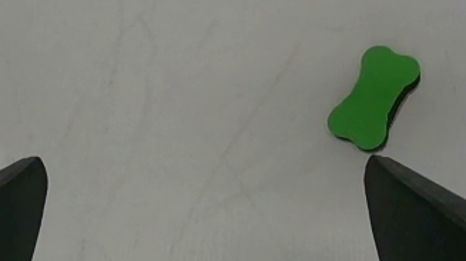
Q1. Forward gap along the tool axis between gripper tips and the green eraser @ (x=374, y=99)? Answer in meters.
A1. around 0.165 m

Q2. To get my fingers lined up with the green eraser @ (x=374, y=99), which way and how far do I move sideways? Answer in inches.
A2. 4.5 in to the right

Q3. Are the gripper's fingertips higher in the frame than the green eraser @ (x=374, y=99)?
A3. no

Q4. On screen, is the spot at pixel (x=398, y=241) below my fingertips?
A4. yes

